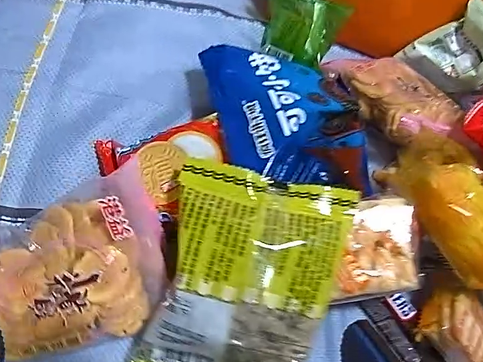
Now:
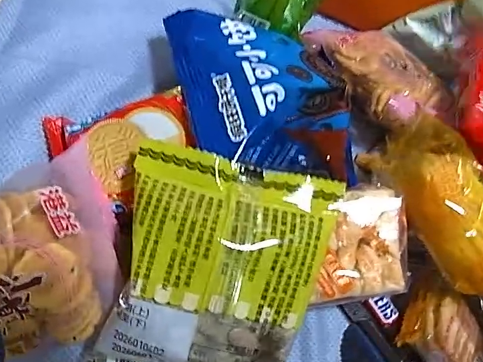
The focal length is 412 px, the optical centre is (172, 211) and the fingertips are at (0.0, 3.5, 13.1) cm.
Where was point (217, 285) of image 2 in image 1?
[251, 279]
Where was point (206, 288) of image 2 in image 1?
[241, 282]
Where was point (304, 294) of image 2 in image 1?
[326, 288]
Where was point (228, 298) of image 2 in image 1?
[261, 290]
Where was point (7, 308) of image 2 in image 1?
[68, 302]
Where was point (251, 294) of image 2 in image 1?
[280, 287]
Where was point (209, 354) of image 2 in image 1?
[245, 340]
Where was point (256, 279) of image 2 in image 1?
[284, 274]
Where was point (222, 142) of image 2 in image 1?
[253, 159]
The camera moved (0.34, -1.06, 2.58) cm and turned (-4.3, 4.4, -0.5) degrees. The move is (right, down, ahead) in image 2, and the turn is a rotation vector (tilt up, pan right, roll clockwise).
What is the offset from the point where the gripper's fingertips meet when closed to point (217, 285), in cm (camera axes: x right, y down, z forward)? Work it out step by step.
In image 1: (251, 279)
Lens distortion: small
Corrected for the turn = (251, 279) rotated by (4.3, -4.4, 0.5) degrees = (218, 247)
Disparity in y = 247 − 285 = -38 px
Pixels from centre = 247 − 211 = 36 px
Depth = (focal length × move down − pixels from centre × move ahead) / disparity = (412 × (-1.06) − 36 × 2.58) / (-38) = (-436.72 − 92.88) / (-38) = -529.6 / (-38) = 13.9 cm
Right of the camera = (x − centre x) × depth / focal length = (217 − 172) × 13.9 / 412 = 1.5 cm
Down from the camera = (y − centre y) × depth / focal length = (285 − 211) × 13.9 / 412 = 2.5 cm
Offset = (right, down, depth) − fingertips = (1.5, 2.5, 13.9) − (0.0, 3.5, 13.1) = (1.5, -1.0, 0.8) cm
Between the fingers? maybe
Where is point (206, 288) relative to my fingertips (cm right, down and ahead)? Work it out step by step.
In image 1: (241, 282)
Lens distortion: small
Corrected for the turn = (241, 282) rotated by (4.3, -4.4, 0.5) degrees = (208, 250)
Disparity in y = 250 − 288 = -38 px
Pixels from centre = 250 − 211 = 39 px
Depth = (focal length × move down − pixels from centre × move ahead) / disparity = (412 × (-1.06) − 39 × 2.58) / (-38) = (-436.72 − 100.62) / (-38) = -537.34 / (-38) = 14.1 cm
Right of the camera = (x − centre x) × depth / focal length = (206 − 172) × 14.1 / 412 = 1.2 cm
Down from the camera = (y − centre y) × depth / focal length = (288 − 211) × 14.1 / 412 = 2.6 cm
Offset = (right, down, depth) − fingertips = (1.2, 2.6, 14.1) − (0.0, 3.5, 13.1) = (1.2, -0.9, 1.0) cm
Between the fingers? maybe
